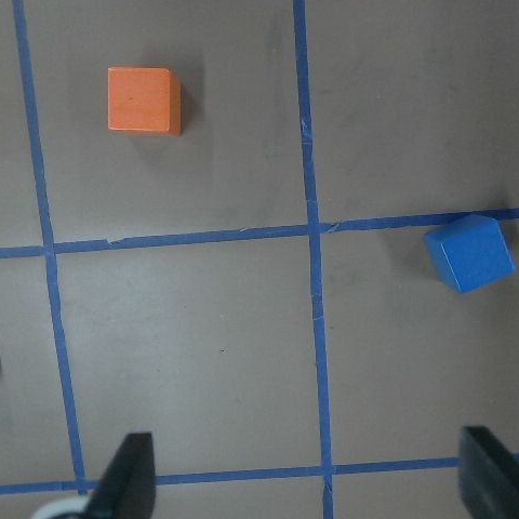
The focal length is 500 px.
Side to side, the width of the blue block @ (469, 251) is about 5.9 centimetres.
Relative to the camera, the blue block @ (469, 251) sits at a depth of 40.9 centimetres.
